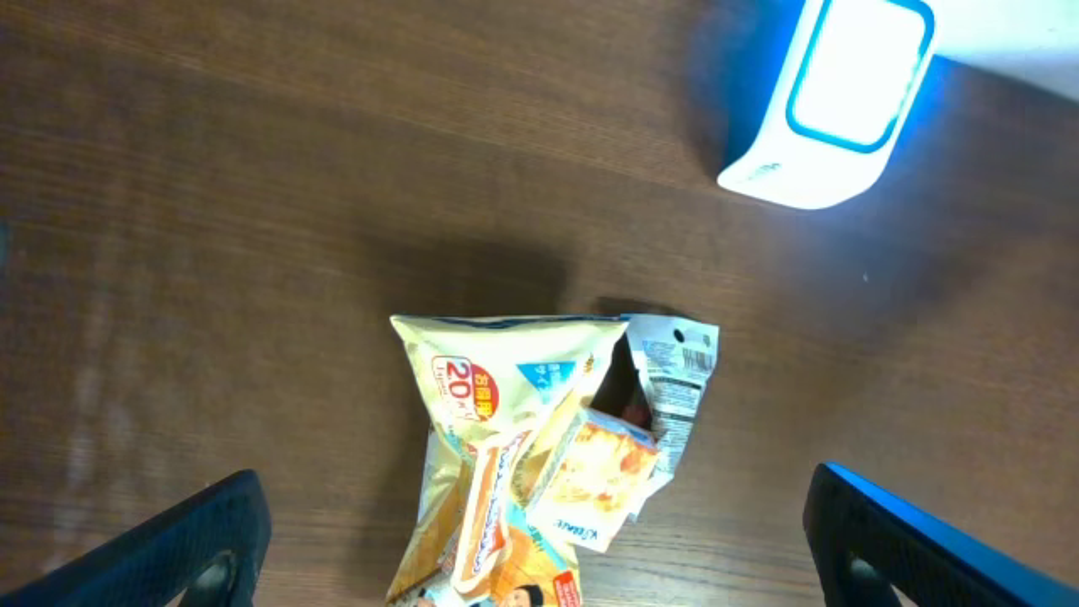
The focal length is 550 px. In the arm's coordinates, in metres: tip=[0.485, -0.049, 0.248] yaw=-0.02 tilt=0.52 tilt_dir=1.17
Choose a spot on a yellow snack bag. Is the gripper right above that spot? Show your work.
Yellow snack bag: at (508, 371)
Spot straight below the gripper: (463, 380)
Offset right in the image ≈ 0.024 m
Offset up in the image ≈ 0.004 m
Image right, in the arm's axes = (cos(yaw), sin(yaw)) = (cos(-0.02), sin(-0.02)) = (1.000, -0.020)
Image up, in the arm's axes = (-sin(yaw), cos(yaw)) = (0.020, 1.000)
Move = offset right × image right + offset up × image up = 0.024 × (1.000, -0.020) + 0.004 × (0.020, 1.000) = (0.024, 0.004) m
New position = tip + move = (0.485, -0.049) + (0.024, 0.004) = (0.509, -0.045) m
Length of the move = √(0.024² + 0.004²) = 0.024 m
Lined up (within 0.02 m)? 0.024 ≥ 0.02, so no
